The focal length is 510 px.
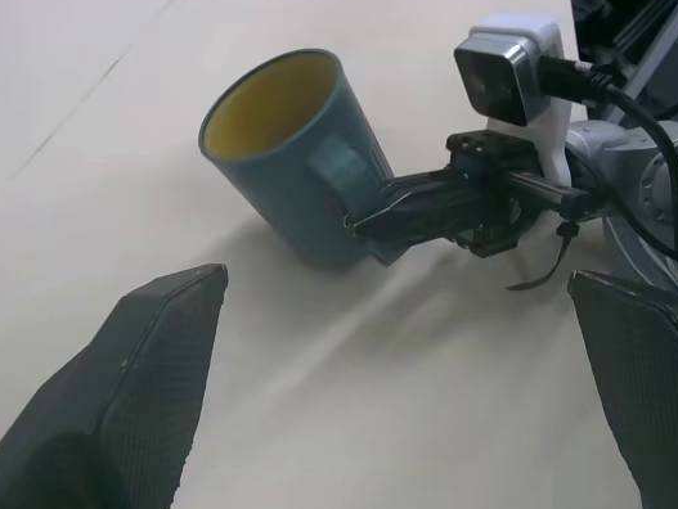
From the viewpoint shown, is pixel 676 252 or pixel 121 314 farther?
pixel 676 252

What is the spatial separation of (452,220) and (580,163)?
3.27 inches

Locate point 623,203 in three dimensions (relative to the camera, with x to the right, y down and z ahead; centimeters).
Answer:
(15.6, -2.8, 27.0)

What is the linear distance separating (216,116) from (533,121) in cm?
16.4

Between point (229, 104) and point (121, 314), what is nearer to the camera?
point (121, 314)

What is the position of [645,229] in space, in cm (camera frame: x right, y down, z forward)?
(17.4, -1.4, 27.8)

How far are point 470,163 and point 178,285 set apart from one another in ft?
0.671

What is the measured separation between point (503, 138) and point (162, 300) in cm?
22.6

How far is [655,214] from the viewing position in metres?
0.281

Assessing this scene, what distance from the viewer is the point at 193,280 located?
0.285ft

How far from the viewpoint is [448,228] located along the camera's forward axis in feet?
0.839

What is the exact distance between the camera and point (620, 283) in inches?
3.37

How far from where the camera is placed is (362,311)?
0.300m

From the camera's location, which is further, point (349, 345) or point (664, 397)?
point (349, 345)

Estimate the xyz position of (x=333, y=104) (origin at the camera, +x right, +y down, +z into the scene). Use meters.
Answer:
(-0.002, -0.070, 0.237)

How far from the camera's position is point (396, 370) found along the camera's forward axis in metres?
0.278

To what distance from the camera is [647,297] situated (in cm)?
7.6

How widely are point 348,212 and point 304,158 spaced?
33 mm

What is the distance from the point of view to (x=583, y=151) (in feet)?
0.893

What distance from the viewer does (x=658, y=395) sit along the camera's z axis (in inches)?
2.79

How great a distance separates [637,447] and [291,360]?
0.220m
